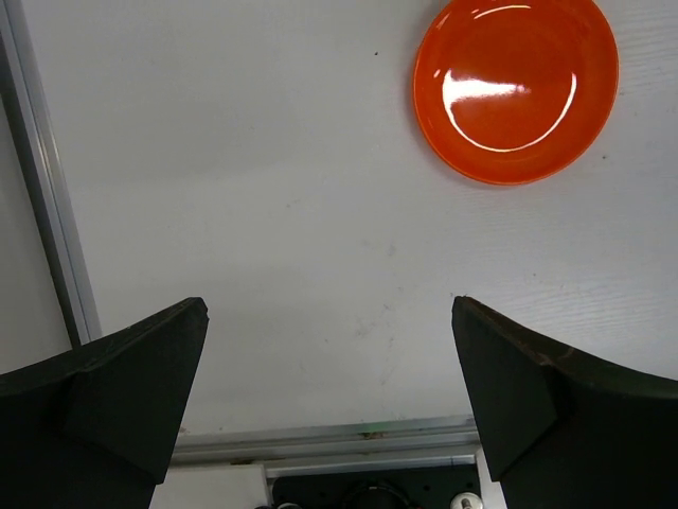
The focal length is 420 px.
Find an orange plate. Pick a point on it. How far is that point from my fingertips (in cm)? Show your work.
Where the fingertips would meet: at (325, 305), depth ≈ 14.9 cm
Orange plate: at (516, 76), depth ≈ 31.7 cm
Ahead = object depth - fingertip depth = 31.7 - 14.9 = 16.8 cm
Right of the fingertips ≈ 14.0 cm
Down from the fingertips ≈ -15.8 cm
Total distance = √(ahead² + right² + down²) = √(16.8² + 14.0² + (-15.8)²) = 27.0 cm
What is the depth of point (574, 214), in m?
0.338
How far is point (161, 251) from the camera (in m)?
0.371
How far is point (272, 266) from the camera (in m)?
0.366
